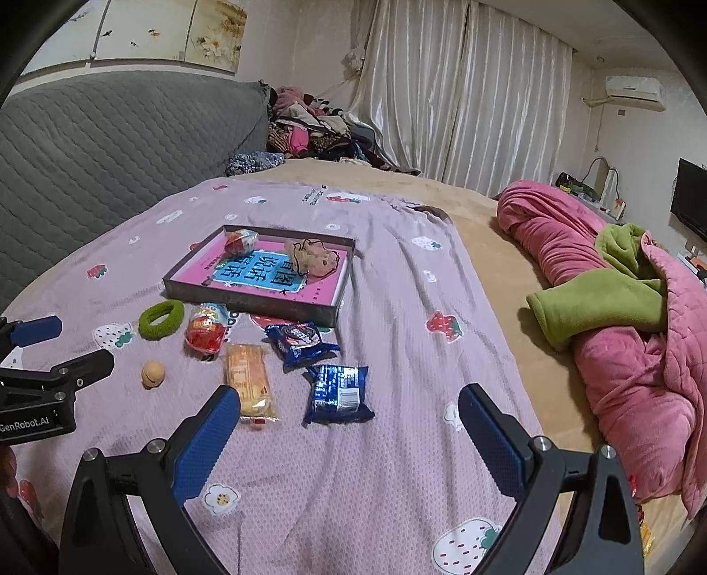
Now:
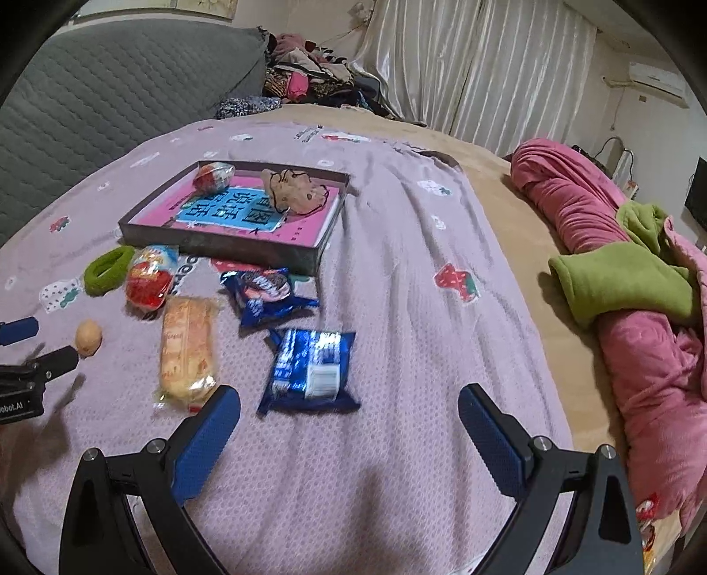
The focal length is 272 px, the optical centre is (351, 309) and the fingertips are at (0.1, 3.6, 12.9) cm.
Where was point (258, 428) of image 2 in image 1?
[303, 433]
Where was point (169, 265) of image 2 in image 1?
[222, 319]
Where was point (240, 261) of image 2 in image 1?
[273, 316]
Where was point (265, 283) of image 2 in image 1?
[300, 334]
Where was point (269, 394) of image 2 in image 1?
[311, 409]
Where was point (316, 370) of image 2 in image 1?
[343, 391]
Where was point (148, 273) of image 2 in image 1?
[207, 324]
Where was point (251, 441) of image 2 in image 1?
[299, 442]
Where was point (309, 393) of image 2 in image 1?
[339, 407]
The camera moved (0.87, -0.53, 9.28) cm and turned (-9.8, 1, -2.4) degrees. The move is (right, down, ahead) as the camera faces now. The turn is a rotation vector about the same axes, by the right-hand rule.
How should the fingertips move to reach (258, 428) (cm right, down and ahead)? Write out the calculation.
Same point in image 1: (303, 433)
Lens distortion: large, but it mostly cancels out here
With the camera's turn undone = (303, 433) rotated by (9.8, -1, 2.4) degrees = (297, 379)
Parallax in y = 379 - 428 = -49 px
Pixels from centre = 379 - 309 = 70 px
Depth = (focal length * move down - pixels from centre * move ahead) / parallax = (272 * (-0.53) - 70 * 9.28) / (-49) = (-144.16 - 649.6) / (-49) = -793.76 / (-49) = 16.2 cm
Right of the camera: about -6.2 cm
Down from the camera: about 8.0 cm
Offset = (right, down, depth) - fingertips = (-6.2, 8.0, 16.2) - (0.1, 3.6, 12.9) = (-6.3, 4.4, 3.3) cm
Between the fingers? no
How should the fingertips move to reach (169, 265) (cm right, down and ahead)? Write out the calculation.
Same point in image 1: (222, 319)
Lens distortion: too large to triangulate
Estimated depth: about 21.7 cm
Right of the camera: about -17.5 cm
Down from the camera: about -4.2 cm
Offset = (right, down, depth) - fingertips = (-17.5, -4.2, 21.7) - (0.1, 3.6, 12.9) = (-17.6, -7.8, 8.8) cm
Between the fingers? no
